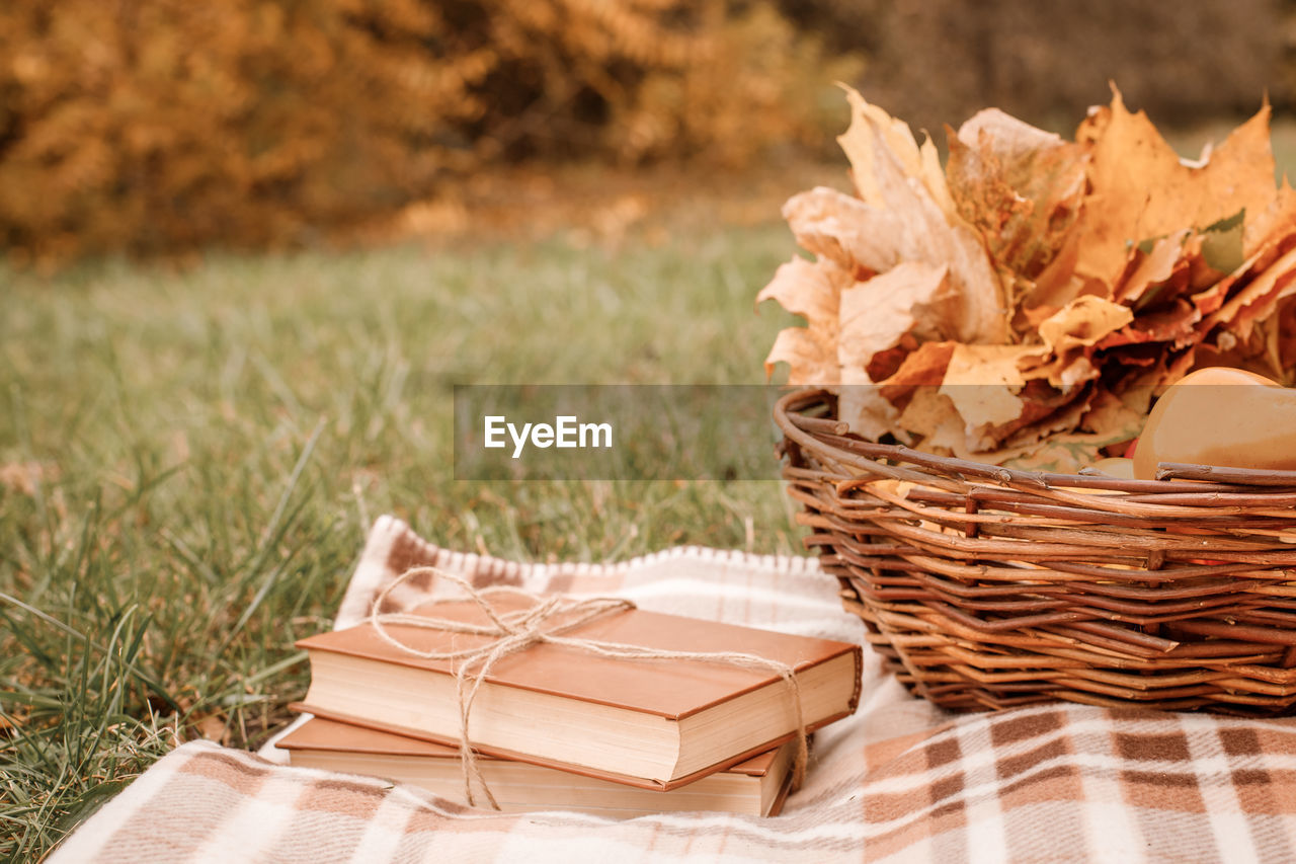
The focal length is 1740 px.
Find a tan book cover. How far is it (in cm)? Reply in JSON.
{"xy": [592, 693], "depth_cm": 72.0}
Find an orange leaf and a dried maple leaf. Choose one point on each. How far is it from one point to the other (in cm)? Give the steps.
Orange leaf: at (1165, 184), depth: about 81.8 cm
Dried maple leaf: at (924, 218), depth: about 79.0 cm
Difference in the image plane: about 11.9 cm
Depth difference = 81.8 - 79.0 = 2.8 cm
Straight-line distance = sqrt(difference in the image plane^2 + depth difference^2) = sqrt(11.9^2 + 2.8^2) = 12.2 cm
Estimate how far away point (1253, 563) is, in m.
0.666
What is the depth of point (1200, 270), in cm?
79.2
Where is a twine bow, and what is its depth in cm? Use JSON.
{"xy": [537, 633], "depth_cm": 77.3}
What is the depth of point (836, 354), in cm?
81.8
